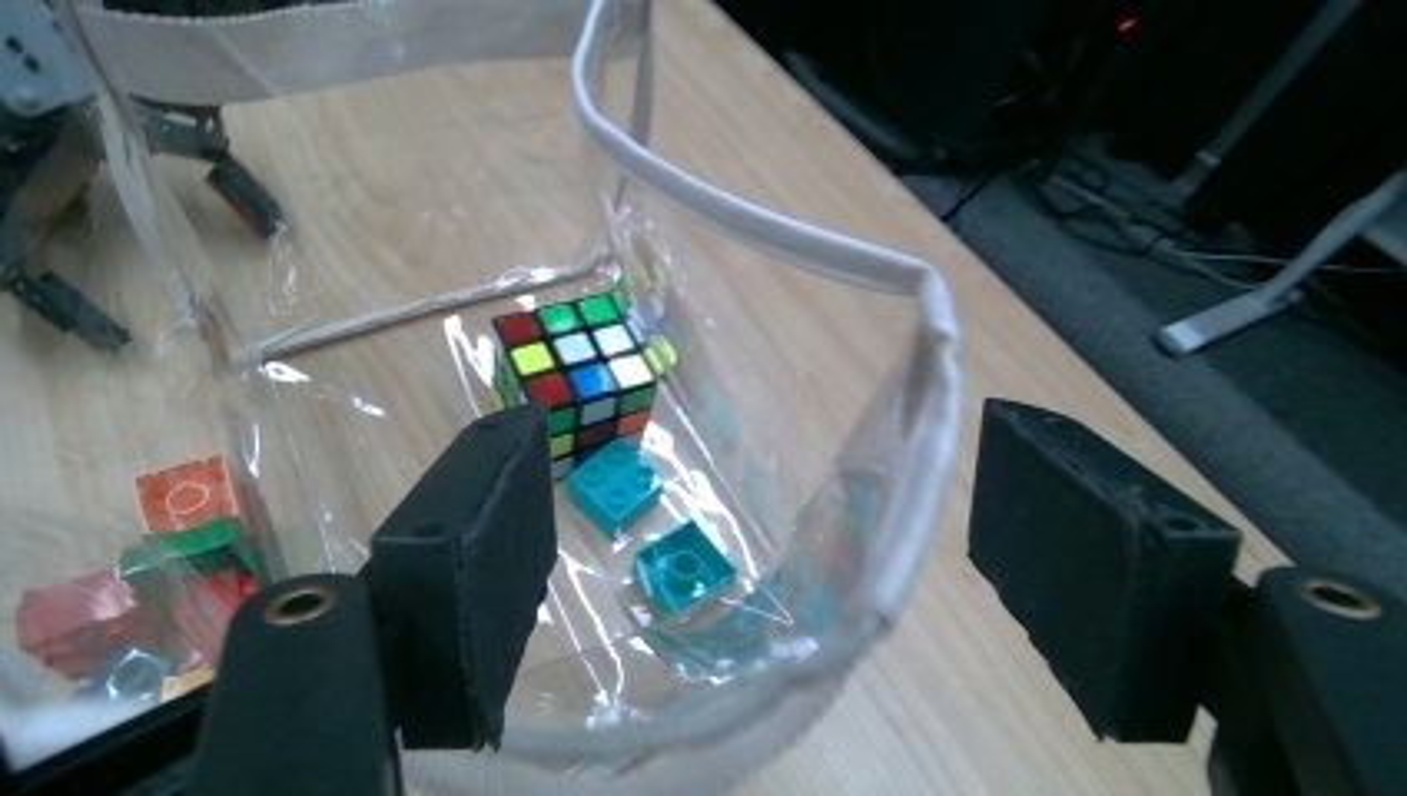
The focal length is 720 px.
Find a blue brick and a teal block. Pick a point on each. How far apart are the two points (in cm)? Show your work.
Blue brick: pixel (612, 485), depth ≈ 31.5 cm
Teal block: pixel (685, 572), depth ≈ 30.2 cm
Gap in the image plane ≈ 4.7 cm
Depth gap = 31.5 − 30.2 = 1.3 cm
Distance = √(gap in the image plane² + depth gap²) = √(4.7² + 1.3²) = 4.9 cm
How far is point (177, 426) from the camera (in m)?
0.31
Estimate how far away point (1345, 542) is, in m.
1.32
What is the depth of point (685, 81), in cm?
55.9
